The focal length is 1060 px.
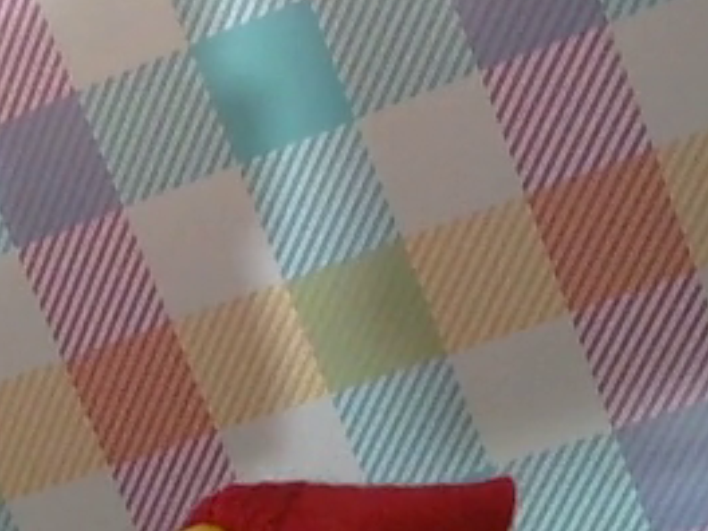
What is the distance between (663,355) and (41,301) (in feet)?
1.422

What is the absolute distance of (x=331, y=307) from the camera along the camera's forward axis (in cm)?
73.7

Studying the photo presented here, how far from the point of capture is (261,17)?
0.690m

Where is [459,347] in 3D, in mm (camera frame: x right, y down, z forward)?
(72, 55, 739)

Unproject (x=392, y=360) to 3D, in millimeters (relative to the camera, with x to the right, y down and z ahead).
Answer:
(26, 65, 744)

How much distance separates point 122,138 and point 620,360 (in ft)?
1.221

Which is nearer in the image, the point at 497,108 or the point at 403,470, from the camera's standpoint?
the point at 497,108

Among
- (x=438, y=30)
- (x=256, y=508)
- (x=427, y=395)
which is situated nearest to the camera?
(x=256, y=508)

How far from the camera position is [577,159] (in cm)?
70.1

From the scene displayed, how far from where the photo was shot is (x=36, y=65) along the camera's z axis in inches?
27.87

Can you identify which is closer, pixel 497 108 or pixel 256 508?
pixel 256 508

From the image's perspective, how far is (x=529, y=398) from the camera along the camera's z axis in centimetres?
74.4

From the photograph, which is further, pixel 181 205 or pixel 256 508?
pixel 181 205

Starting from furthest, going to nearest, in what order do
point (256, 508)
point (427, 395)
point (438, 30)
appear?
point (427, 395) → point (438, 30) → point (256, 508)

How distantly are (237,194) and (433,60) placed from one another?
161 millimetres

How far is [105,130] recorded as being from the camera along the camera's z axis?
2.349 ft

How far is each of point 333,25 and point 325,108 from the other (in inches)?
2.19

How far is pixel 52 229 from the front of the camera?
0.736 metres

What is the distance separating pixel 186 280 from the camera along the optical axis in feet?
2.424

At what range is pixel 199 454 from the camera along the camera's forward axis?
77.1 centimetres

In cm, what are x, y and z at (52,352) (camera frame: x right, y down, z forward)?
(-21.9, 6.3, 75.9)

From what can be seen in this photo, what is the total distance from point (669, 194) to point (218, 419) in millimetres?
347

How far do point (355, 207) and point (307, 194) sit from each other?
3.4 centimetres
